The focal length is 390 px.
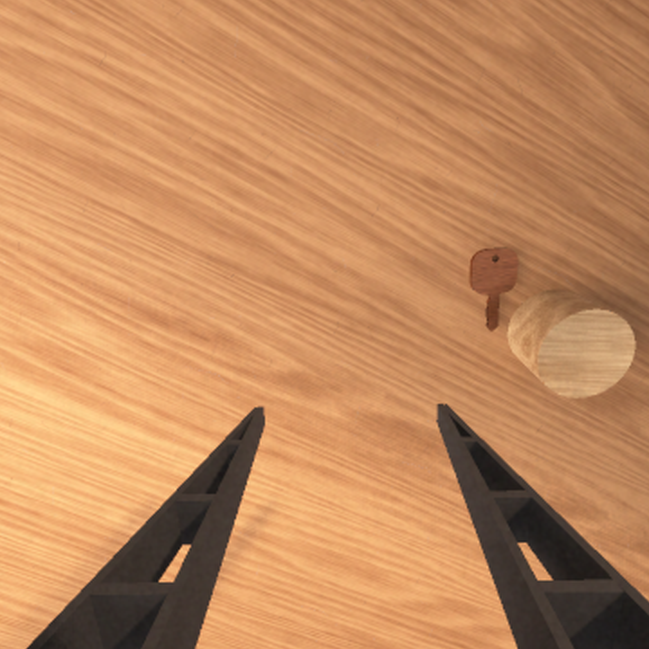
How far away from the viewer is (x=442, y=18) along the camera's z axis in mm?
172

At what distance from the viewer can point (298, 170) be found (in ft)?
0.655

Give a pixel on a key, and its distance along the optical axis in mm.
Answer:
[493,278], 215 mm

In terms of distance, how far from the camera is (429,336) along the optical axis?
23.3cm

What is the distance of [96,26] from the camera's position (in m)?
0.178

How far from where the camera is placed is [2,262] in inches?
8.74

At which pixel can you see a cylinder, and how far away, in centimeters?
(570, 343), 19.4 centimeters

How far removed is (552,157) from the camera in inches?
7.62
